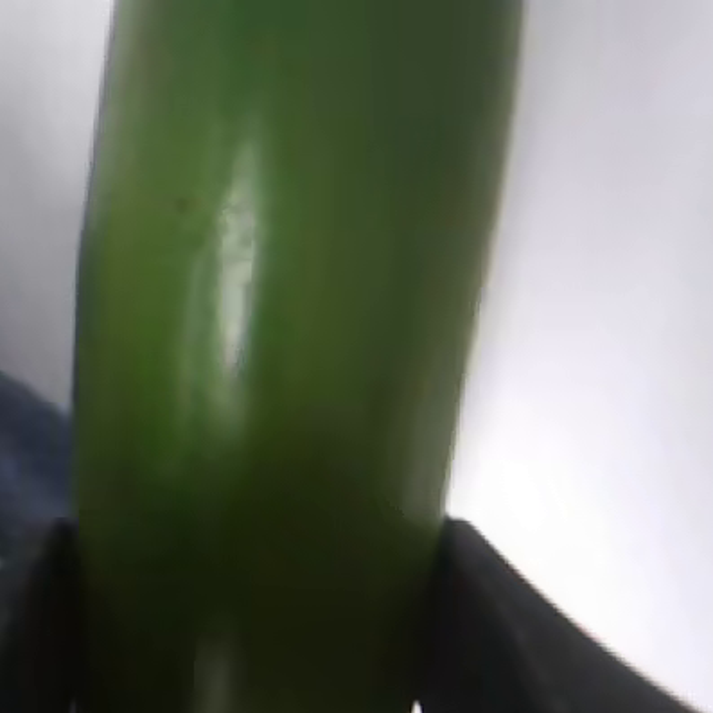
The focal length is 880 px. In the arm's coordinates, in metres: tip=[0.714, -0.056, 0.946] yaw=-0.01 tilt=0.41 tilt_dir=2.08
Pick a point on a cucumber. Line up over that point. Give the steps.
Cucumber: at (279, 412)
Where the gripper would land: (247, 583)
Error right in the image ≈ 0.008 m
Error up in the image ≈ 0.025 m
Image right, in the arm's axes = (cos(yaw), sin(yaw)) = (cos(-0.01), sin(-0.01)) = (1.000, -0.010)
Image up, in the arm's axes = (-sin(yaw), cos(yaw)) = (0.010, 1.000)
Move = error right × image right + error up × image up = 0.008 × (1.000, -0.010) + 0.025 × (0.010, 1.000) = (0.008, 0.025) m
New position = tip + move = (0.714, -0.056) + (0.008, 0.025) = (0.722, -0.031) m
Length of the move = √(0.008² + 0.025²) = 0.026 m
Lined up to begin with (within 0.02 m)? 0.026 ≥ 0.02, so no
